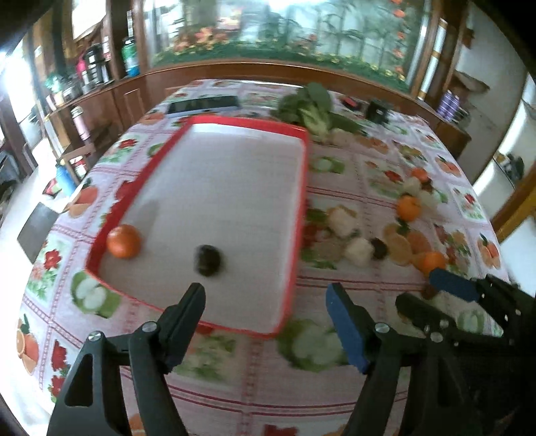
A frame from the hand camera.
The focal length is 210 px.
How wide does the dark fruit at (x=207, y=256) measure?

0.023 m

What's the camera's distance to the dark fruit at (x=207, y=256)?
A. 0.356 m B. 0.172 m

B

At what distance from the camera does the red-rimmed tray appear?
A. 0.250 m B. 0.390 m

A

